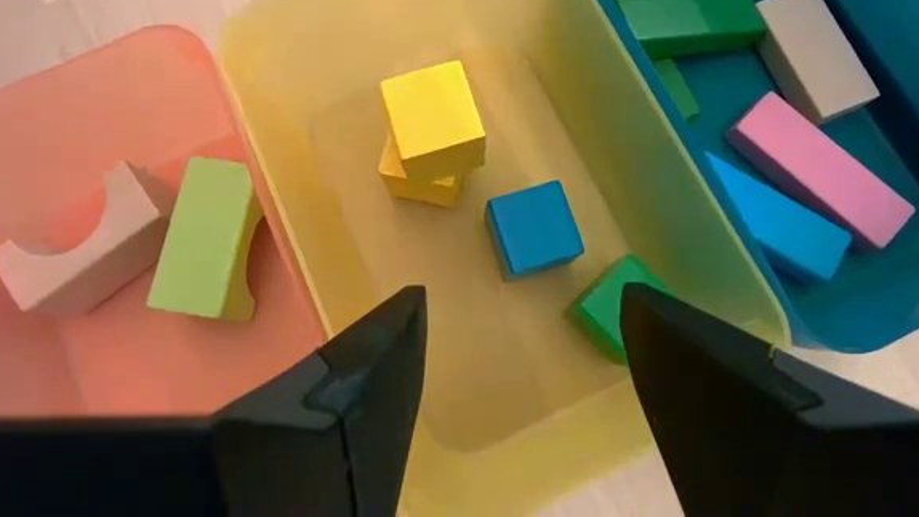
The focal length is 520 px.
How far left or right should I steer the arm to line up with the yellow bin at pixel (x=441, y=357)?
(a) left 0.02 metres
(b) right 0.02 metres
a

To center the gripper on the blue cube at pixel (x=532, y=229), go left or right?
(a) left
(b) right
b

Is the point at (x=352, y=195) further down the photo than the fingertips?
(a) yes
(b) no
b

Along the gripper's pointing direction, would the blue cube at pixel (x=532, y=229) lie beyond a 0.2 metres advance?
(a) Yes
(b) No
b

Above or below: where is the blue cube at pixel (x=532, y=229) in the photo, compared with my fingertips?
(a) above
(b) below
a

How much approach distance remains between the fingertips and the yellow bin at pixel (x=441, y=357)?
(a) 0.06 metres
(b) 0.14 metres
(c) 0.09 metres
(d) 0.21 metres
c

